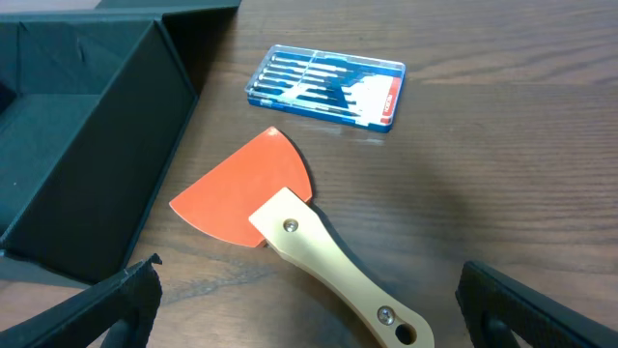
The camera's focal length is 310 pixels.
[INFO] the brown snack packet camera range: Brown snack packet not found.
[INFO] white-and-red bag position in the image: Not in view.
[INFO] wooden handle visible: Yes.
